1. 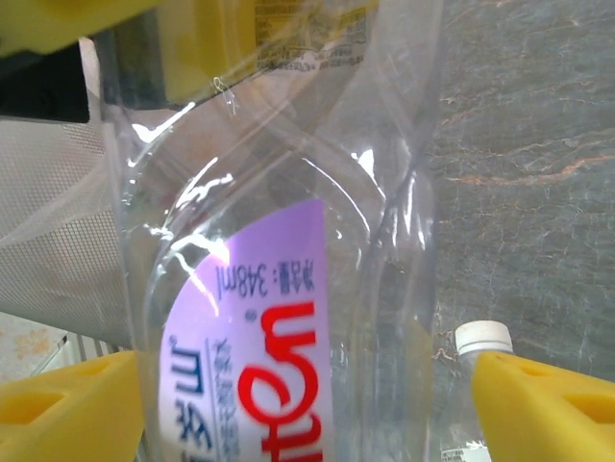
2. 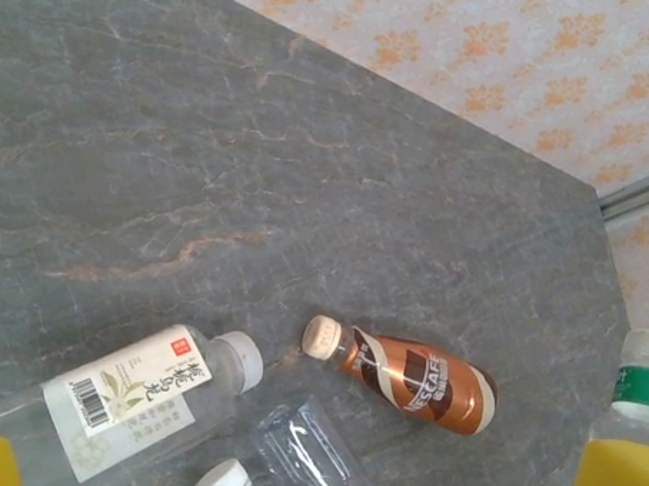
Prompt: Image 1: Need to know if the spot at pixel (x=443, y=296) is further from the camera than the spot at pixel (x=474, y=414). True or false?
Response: true

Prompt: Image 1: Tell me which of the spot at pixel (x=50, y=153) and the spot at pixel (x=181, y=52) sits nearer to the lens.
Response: the spot at pixel (x=181, y=52)

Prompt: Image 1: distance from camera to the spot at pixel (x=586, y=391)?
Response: approximately 70 mm

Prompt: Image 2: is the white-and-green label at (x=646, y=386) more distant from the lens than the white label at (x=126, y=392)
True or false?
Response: true

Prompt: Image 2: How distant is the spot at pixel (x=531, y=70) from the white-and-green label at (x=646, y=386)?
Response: approximately 392 mm

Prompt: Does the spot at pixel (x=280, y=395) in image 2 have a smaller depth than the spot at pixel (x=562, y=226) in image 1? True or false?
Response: false

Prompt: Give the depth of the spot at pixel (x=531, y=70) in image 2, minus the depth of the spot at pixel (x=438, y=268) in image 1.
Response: 339 mm

